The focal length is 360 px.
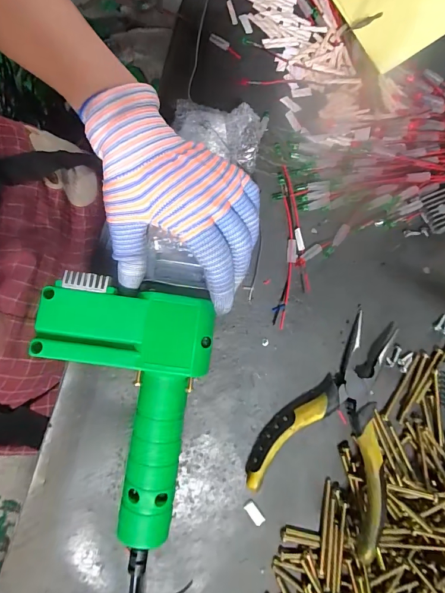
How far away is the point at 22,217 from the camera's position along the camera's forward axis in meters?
0.321

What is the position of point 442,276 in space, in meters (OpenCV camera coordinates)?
(0.183, -0.021, 0.311)

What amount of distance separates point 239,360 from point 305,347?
5.4 centimetres

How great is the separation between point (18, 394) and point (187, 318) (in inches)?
8.44

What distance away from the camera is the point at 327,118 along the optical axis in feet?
0.982

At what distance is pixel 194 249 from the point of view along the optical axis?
227 mm

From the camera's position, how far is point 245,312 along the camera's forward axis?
0.296 m

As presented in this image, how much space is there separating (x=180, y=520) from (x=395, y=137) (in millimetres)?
349

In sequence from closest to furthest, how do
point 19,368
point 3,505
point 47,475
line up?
point 47,475 < point 19,368 < point 3,505

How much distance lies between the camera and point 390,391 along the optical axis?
0.305m

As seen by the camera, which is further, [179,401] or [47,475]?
[47,475]

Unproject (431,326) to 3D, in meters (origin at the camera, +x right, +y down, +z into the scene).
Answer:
(0.167, 0.020, 0.308)

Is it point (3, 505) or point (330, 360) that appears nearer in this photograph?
point (330, 360)

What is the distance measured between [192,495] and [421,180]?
30.8cm

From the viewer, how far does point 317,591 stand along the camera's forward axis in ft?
0.967

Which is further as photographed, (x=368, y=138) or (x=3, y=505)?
(x=3, y=505)

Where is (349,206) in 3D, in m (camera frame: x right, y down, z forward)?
(0.105, -0.078, 0.295)

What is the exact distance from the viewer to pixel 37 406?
41.1cm

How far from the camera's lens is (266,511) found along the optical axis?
0.971 feet

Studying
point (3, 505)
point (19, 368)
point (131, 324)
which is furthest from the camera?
point (3, 505)

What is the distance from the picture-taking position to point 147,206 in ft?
0.738

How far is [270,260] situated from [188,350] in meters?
0.104

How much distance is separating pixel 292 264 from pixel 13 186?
26.6cm
